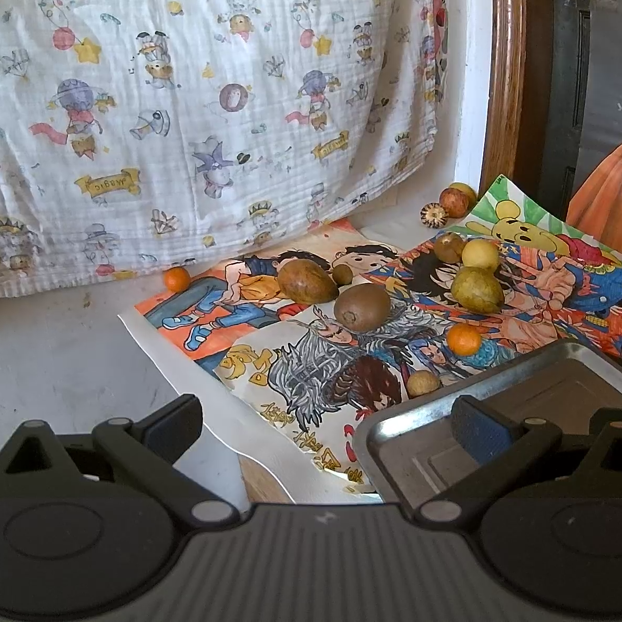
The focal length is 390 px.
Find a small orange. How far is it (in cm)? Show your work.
Pixel: (461, 338)
Edges: (464, 324), (464, 356)
Apparent size = 356 - 324 = 32 px
Real size ~ 3.3 cm
Distance from the camera = focal length * real size / apparent size = 390 * 3.3 / 32 = 40.2 cm
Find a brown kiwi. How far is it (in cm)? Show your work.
Pixel: (363, 307)
Edges: (334, 307), (390, 307)
Apparent size = 390 - 334 = 56 px
Real size ~ 6.1 cm
Distance from the camera = focal length * real size / apparent size = 390 * 6.1 / 56 = 42.5 cm
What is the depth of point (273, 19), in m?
0.375
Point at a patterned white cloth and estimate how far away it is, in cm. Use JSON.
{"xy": [114, 108], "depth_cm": 31.9}
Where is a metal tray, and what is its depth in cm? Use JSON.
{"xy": [409, 454], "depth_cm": 28.2}
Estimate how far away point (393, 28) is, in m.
0.522
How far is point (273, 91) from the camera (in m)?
0.421
